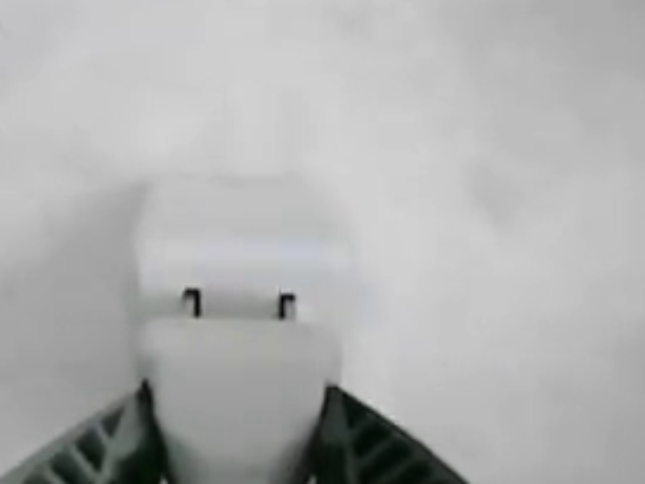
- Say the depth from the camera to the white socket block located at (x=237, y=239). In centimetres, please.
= 13.9
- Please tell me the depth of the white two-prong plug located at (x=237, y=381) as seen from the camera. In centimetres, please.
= 12.4
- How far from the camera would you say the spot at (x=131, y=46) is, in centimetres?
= 14.0
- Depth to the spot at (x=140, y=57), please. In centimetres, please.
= 14.1
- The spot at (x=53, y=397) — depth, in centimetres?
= 16.4
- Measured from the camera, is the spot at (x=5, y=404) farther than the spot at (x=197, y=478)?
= yes
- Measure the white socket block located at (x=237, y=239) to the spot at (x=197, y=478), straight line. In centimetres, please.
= 3.4
